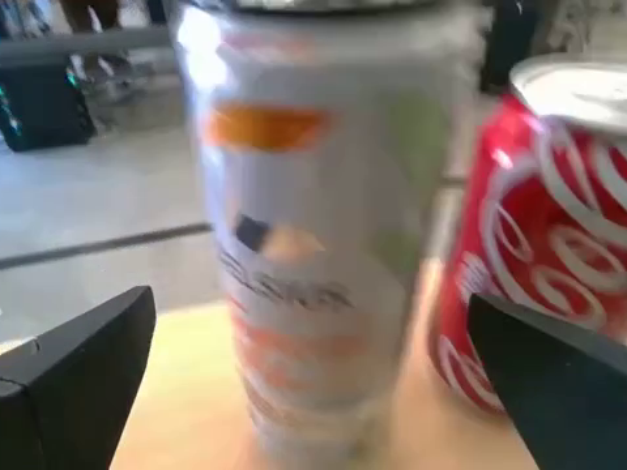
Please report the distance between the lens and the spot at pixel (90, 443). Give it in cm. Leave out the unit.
7

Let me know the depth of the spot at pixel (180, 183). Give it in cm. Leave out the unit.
216

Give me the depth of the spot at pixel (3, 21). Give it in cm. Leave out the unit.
243

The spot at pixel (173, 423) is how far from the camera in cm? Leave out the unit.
20

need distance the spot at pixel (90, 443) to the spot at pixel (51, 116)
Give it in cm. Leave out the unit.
279

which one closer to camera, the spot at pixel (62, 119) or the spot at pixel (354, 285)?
spot at pixel (354, 285)

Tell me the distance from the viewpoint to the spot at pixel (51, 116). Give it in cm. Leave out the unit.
233

